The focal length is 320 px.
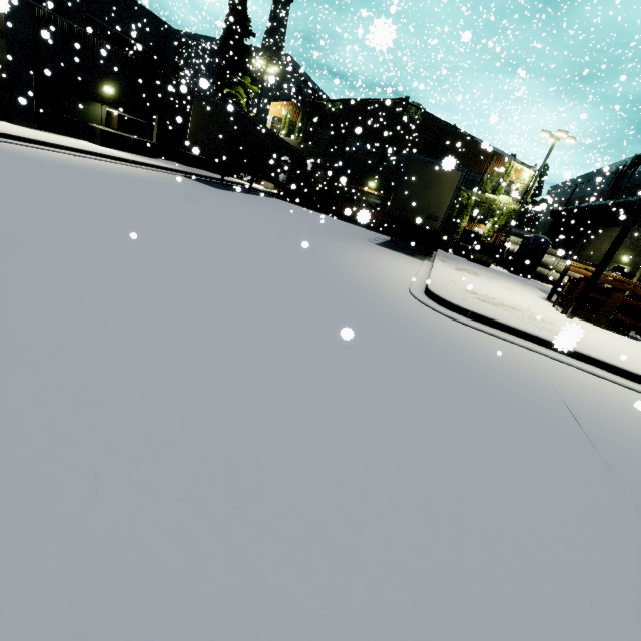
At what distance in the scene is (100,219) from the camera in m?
6.14

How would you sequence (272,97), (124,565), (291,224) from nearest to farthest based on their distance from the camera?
(124,565) < (291,224) < (272,97)

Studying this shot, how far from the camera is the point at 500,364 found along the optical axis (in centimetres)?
534

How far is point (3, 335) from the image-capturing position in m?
2.55

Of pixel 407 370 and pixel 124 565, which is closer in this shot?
pixel 124 565

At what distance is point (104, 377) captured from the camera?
245 cm

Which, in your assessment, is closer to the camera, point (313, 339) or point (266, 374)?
point (266, 374)

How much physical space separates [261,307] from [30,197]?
17.8ft

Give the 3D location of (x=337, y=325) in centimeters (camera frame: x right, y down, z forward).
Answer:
(25, 7, 479)

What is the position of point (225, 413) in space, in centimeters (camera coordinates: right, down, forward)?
(-73, 72, 248)

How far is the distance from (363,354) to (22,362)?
3.27m

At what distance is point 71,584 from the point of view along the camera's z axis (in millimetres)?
1337

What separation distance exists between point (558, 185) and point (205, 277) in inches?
2105

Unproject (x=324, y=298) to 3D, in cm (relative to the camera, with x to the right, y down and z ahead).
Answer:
(6, -39, 574)

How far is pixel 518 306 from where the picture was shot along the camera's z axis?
378 inches

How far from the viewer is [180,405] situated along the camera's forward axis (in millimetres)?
2424

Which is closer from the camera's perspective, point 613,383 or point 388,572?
point 388,572

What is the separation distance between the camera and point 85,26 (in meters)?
22.5

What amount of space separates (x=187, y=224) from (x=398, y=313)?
5532 mm

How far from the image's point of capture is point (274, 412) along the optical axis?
8.69 ft

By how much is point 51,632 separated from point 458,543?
2.08 m

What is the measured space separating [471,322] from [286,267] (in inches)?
166

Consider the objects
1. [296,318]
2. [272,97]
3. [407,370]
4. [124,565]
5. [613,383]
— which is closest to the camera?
[124,565]
